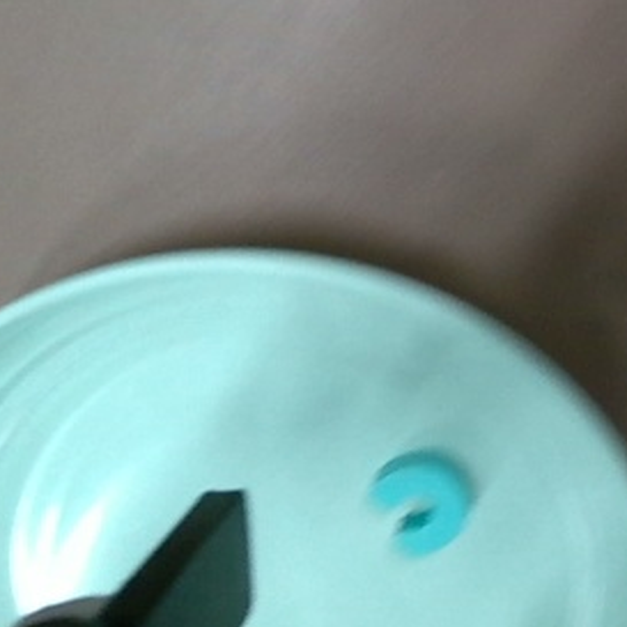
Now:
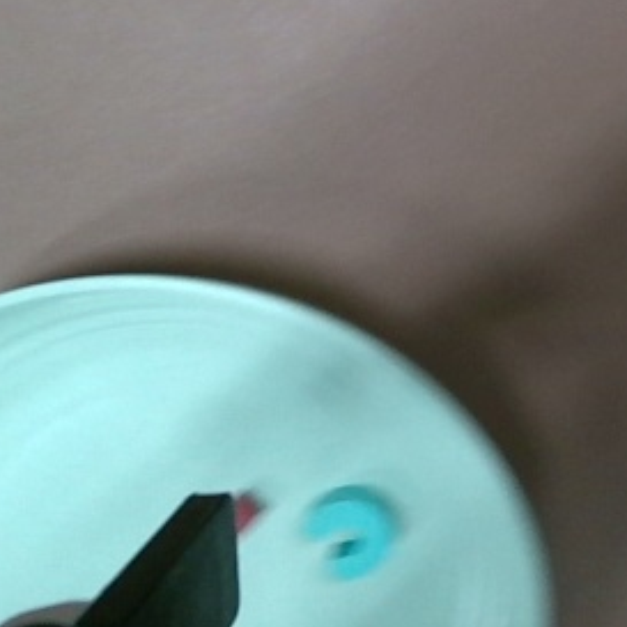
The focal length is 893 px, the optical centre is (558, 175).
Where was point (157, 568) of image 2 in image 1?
on the gripper
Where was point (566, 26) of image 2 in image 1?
out of view
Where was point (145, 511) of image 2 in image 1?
hidden
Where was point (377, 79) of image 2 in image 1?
out of view
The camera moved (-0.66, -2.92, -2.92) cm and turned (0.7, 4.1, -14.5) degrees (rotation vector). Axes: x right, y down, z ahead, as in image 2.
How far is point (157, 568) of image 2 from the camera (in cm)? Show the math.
Match in image 1: it moves with the camera, so can't triangulate
Depth by eye ≈ 12.3 cm
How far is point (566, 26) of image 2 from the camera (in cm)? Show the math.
Match in image 1: out of view, so can't triangulate
Depth by eye ≈ 23.0 cm
